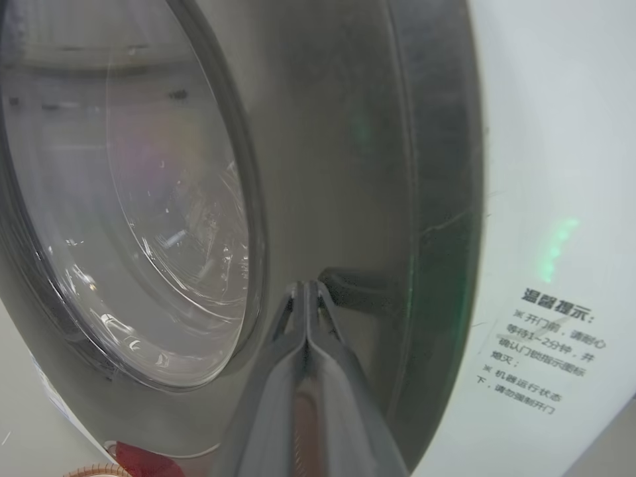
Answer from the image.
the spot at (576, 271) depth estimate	99 millimetres
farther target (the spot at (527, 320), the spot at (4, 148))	the spot at (4, 148)
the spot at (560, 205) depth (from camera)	98 millimetres
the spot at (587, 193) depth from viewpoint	93 millimetres
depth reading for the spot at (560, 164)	95 millimetres
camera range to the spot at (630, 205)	89 millimetres
